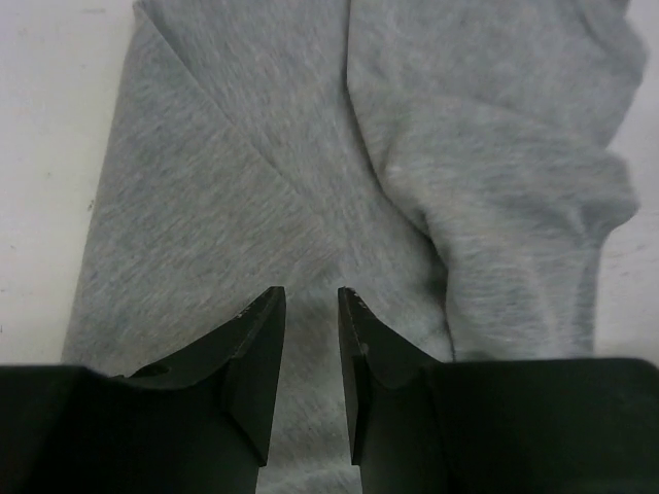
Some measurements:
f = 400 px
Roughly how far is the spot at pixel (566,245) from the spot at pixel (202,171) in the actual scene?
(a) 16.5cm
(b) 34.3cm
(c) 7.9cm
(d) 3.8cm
a
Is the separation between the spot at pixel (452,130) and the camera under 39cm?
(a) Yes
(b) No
a
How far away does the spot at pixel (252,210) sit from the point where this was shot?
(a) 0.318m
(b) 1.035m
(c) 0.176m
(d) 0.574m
c
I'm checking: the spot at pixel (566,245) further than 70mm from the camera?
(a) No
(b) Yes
b
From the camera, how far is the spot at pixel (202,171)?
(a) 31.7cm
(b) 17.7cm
b
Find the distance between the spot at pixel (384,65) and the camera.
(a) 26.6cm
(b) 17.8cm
b
